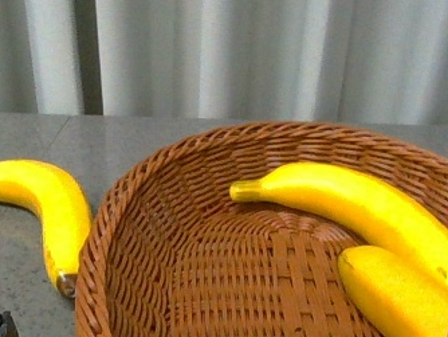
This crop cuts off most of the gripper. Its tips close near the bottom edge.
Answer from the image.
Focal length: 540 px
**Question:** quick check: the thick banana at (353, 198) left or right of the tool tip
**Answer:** right

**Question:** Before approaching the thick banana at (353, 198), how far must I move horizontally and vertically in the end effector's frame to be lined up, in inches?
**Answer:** right 4.6 inches, then down 4.5 inches

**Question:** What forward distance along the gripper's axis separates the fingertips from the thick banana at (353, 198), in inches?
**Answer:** roughly 9.9 inches

